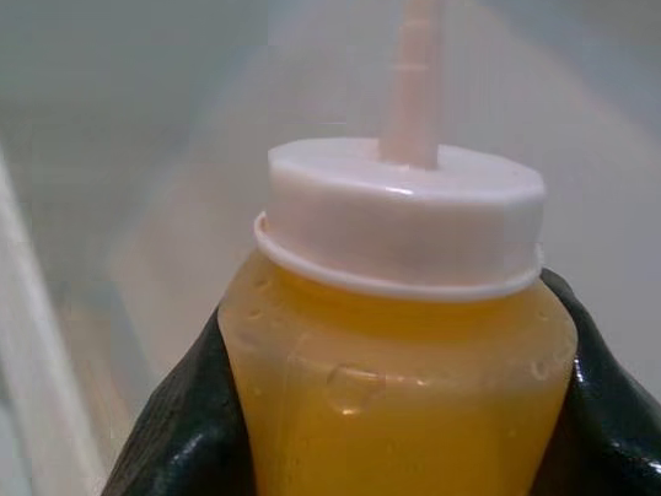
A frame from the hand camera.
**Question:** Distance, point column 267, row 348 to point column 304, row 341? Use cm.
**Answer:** 0.5 cm

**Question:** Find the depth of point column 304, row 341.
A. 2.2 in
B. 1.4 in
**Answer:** A

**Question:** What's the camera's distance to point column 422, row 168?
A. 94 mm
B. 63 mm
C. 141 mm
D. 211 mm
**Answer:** B

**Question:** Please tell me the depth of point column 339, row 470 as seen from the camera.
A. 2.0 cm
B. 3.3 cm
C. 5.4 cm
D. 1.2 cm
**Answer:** C

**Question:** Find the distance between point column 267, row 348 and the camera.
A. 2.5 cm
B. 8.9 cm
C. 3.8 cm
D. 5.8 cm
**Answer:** D

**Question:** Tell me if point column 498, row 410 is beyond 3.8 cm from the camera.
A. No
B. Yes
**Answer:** B

